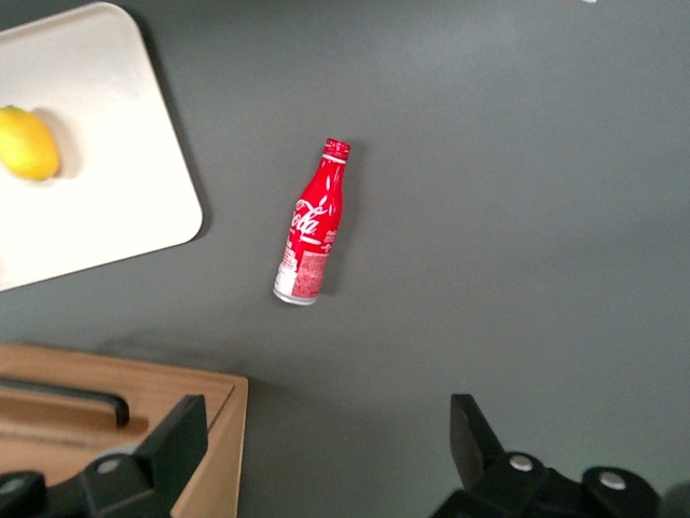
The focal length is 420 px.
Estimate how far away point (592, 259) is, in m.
0.503
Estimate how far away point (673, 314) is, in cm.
51.9
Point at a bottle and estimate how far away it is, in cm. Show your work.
Position in the image: (317, 213)
Opposite edges: (293, 304), (337, 140)
Span in the image = √((337 − 293)² + (304 − 140)²) = 170 px
Real span ≈ 18.5 cm
Distance from the camera = focal length × real span ÷ span in the image = 420 × 18.5 ÷ 170 = 45.7 cm
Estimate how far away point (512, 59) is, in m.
0.451
